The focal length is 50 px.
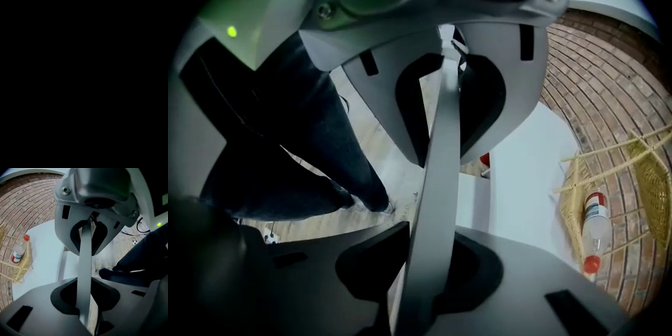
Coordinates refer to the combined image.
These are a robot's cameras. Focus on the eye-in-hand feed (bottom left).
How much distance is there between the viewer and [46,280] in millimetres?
149

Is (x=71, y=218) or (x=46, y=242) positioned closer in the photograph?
(x=71, y=218)

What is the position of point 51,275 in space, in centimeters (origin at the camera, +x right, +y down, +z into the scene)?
(-11.9, 8.5, 15.6)

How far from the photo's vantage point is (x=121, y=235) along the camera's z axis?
3.376 ft

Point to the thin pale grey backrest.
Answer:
(85, 253)

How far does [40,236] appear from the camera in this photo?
247 millimetres

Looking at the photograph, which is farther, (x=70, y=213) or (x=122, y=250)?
(x=122, y=250)

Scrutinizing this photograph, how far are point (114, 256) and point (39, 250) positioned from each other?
41.44 inches

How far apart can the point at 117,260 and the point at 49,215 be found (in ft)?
4.815

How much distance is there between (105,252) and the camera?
0.917 metres

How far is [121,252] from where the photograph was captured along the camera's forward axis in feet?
2.887

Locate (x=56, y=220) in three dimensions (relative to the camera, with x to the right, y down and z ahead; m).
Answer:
(-0.033, -0.039, 0.051)

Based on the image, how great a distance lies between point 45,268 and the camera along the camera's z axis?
0.166 meters

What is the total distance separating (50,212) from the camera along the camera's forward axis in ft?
2.126

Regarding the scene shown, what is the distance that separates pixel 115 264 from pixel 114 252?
0.247m

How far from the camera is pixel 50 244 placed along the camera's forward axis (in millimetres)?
208

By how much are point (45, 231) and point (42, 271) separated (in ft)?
0.780

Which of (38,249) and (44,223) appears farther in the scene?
(44,223)
